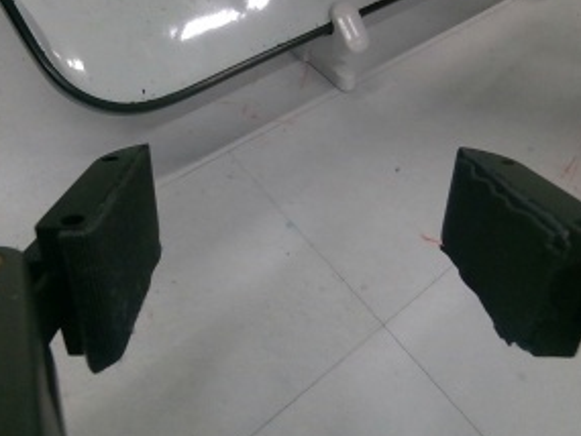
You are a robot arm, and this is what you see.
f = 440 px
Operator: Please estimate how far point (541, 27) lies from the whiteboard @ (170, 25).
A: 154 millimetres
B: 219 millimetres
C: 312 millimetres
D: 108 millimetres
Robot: B
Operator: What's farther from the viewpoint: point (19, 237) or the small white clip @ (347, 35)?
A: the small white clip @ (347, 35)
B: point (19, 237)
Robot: A
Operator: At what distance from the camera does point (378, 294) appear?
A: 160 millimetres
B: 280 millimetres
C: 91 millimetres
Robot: A
